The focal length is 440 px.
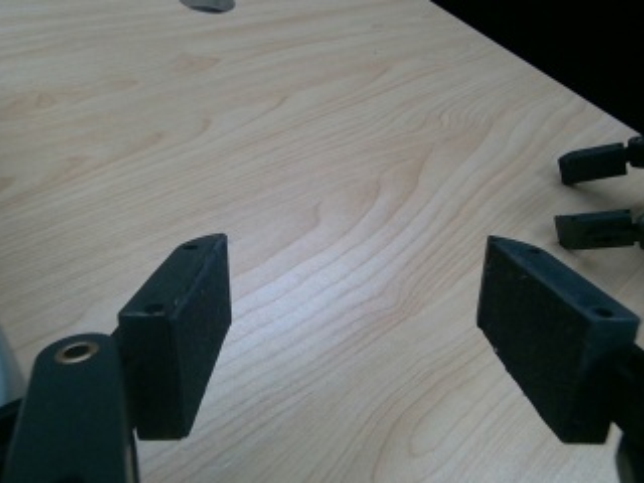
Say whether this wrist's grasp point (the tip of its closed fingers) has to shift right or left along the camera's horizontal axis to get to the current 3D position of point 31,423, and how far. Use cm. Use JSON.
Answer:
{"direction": "left", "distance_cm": 4.3}

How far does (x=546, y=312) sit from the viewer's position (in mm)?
77

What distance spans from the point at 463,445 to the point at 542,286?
138mm

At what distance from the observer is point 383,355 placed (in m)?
0.207

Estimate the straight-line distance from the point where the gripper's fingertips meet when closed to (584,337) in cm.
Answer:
5.7

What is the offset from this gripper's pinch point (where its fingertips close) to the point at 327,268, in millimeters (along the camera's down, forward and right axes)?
(7, 117, -5)

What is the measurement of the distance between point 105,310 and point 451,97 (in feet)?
1.028

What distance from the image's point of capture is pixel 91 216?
218mm

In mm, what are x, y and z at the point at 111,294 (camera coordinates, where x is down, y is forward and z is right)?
(24, 195, -95)

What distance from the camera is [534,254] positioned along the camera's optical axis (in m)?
0.088

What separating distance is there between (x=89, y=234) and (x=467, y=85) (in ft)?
1.089

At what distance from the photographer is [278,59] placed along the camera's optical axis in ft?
1.149

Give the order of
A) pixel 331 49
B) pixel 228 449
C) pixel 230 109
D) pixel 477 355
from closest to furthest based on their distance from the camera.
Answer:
pixel 228 449, pixel 477 355, pixel 230 109, pixel 331 49

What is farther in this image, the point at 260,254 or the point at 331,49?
the point at 331,49

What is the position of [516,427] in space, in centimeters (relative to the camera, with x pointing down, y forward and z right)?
(8.5, 19.9, 8.8)

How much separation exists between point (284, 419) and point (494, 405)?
0.098 meters

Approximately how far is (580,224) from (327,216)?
151 millimetres

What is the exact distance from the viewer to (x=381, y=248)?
0.247 meters

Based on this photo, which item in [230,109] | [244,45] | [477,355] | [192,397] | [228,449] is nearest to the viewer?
[192,397]

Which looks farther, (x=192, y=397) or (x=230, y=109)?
(x=230, y=109)

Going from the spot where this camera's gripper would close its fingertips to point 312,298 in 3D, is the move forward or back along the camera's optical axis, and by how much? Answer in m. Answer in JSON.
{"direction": "forward", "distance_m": 0.103}

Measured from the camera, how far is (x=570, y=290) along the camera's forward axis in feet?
0.246

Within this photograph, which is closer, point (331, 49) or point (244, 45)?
point (244, 45)

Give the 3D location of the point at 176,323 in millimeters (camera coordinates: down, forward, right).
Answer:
(13, 68, -23)

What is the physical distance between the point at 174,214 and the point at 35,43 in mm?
184

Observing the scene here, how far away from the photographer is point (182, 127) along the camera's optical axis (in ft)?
0.899

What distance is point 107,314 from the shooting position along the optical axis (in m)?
0.189
